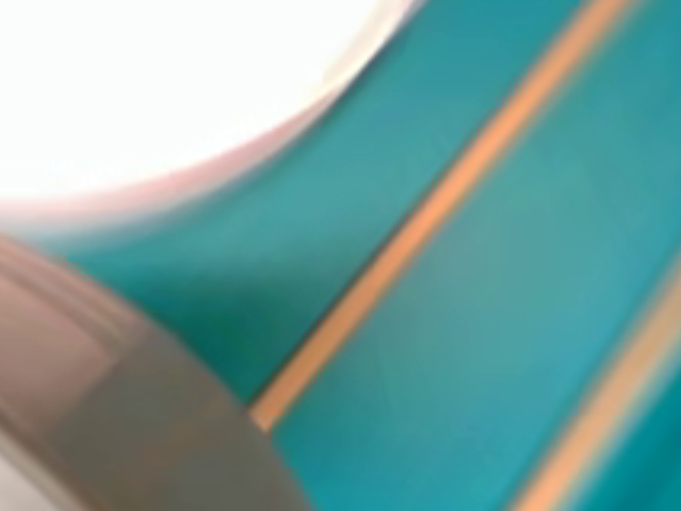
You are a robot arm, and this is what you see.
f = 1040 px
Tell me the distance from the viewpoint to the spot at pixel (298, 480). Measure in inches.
8.9 in
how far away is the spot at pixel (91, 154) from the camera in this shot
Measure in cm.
22.6 cm
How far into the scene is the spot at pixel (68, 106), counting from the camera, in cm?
22.9 cm
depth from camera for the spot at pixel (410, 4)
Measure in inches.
9.3 in
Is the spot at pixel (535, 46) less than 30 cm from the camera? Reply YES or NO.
YES
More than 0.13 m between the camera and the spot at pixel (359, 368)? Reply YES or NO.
YES
